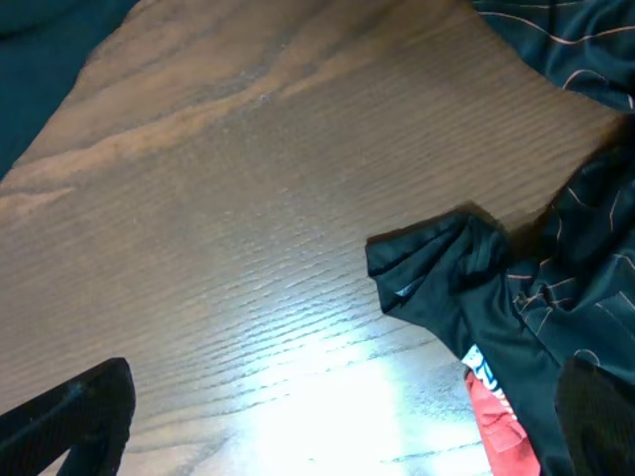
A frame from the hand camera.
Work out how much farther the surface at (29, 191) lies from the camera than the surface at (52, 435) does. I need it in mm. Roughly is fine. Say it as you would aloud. two hundred two millimetres
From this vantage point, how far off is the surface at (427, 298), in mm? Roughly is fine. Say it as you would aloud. two hundred forty millimetres
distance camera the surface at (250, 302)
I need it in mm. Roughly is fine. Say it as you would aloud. two hundred sixty-five millimetres
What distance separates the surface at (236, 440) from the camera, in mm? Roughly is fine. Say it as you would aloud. two hundred eighty millimetres
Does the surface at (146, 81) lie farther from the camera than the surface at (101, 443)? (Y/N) Y
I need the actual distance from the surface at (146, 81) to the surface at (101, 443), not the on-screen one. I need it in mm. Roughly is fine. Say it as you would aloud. two hundred twenty-one millimetres
